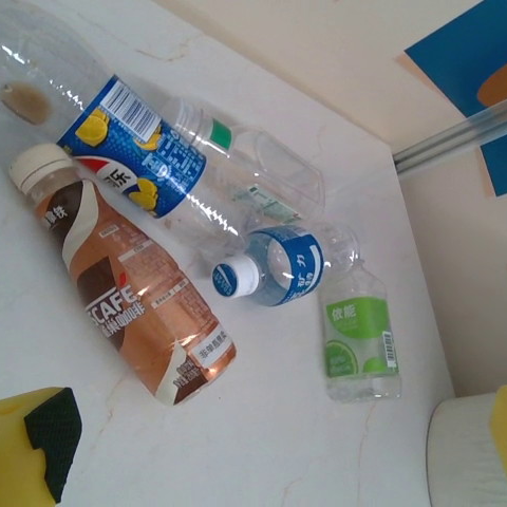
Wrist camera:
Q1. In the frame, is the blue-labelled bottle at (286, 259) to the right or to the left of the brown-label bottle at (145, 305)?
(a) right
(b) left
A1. a

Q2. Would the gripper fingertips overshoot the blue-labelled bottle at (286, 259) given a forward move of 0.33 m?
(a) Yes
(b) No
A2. a

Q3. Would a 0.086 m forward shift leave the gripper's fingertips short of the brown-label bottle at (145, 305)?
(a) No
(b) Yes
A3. b

